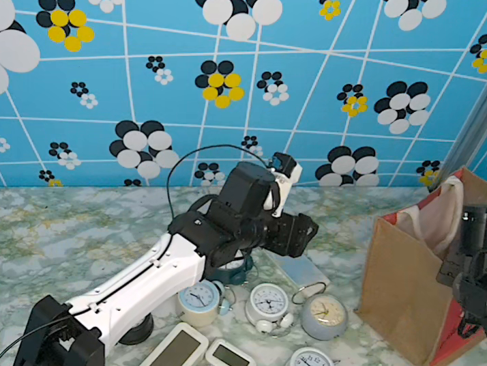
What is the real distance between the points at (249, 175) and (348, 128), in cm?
58.5
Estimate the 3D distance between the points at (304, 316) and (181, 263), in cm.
46.0
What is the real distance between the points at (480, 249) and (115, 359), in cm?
63.0
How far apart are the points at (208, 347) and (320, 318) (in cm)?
22.3
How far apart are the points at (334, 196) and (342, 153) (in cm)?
10.3
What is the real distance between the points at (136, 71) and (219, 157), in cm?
29.3
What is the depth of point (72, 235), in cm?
114.2
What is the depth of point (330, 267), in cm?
108.9
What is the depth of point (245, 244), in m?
0.723
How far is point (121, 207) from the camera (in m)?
1.197
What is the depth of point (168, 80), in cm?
104.8
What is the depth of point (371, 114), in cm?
110.0
